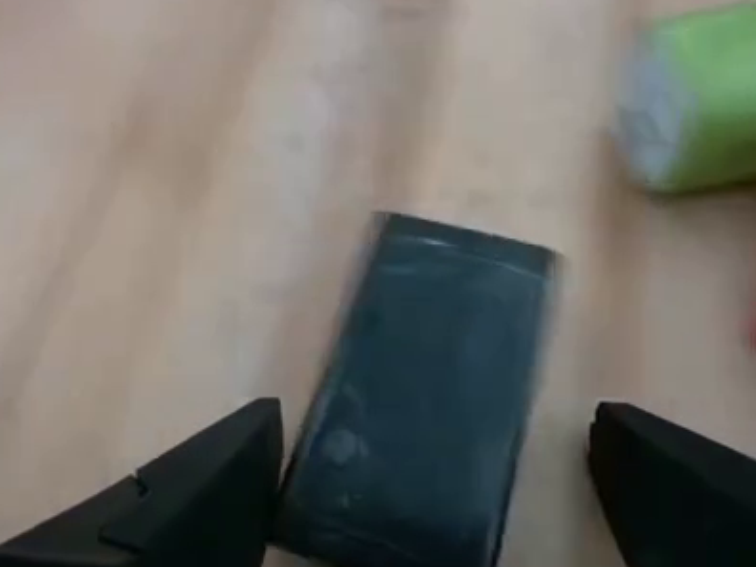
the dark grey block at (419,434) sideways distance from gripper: left 4 mm
